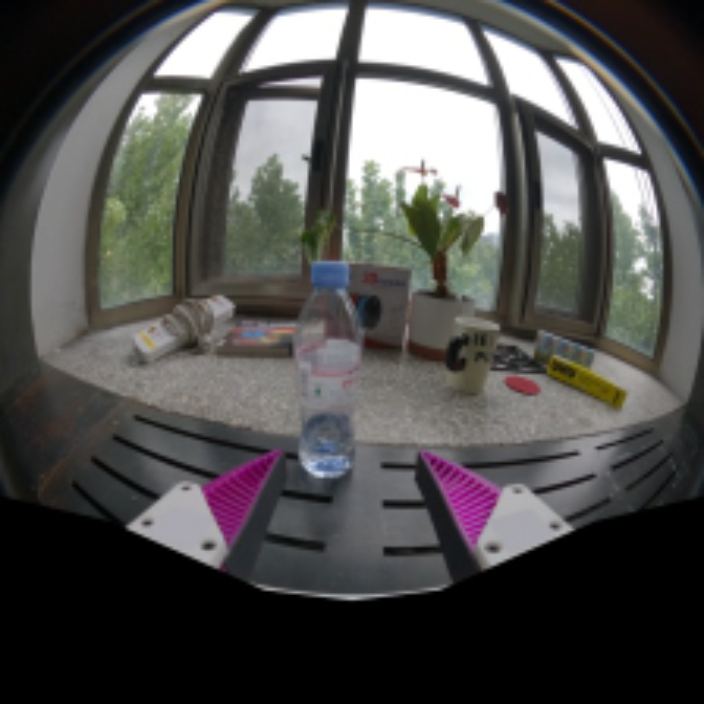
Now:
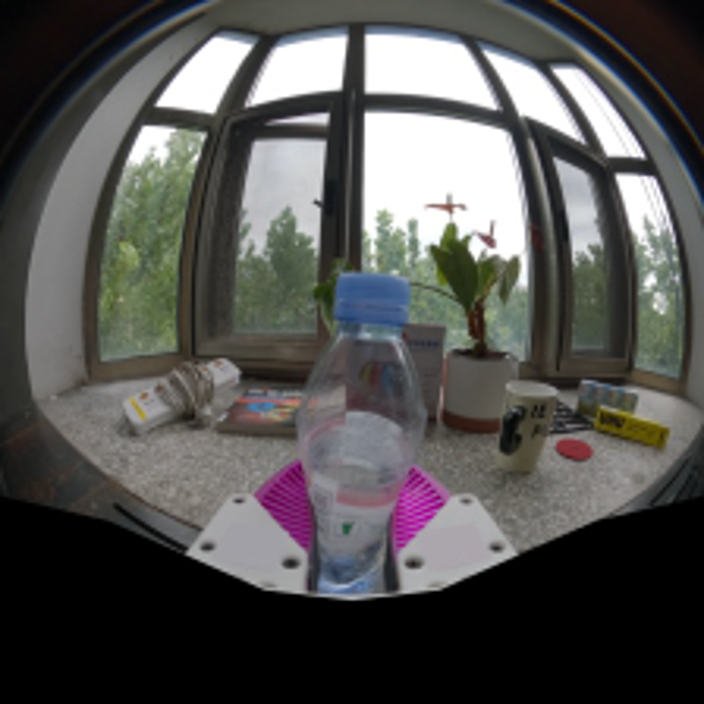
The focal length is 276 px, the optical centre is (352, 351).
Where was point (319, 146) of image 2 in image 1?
[310, 106]
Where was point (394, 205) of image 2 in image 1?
[377, 163]
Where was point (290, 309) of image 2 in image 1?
[273, 253]
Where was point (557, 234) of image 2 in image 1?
[530, 201]
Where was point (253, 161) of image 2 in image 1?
[246, 120]
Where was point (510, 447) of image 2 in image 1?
[455, 366]
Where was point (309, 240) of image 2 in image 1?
[294, 187]
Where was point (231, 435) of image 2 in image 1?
[228, 356]
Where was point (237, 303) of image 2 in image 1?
[228, 247]
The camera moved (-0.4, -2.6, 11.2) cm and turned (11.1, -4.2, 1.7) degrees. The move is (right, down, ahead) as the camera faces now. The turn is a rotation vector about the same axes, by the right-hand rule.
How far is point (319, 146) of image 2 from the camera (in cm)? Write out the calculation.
Same point in image 1: (310, 106)
Lens distortion: too large to triangulate
Estimated depth ≈ 80.0 cm
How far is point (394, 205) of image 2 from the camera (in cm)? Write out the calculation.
Same point in image 1: (377, 163)
Lens distortion: too large to triangulate
Estimated depth ≈ 84.5 cm
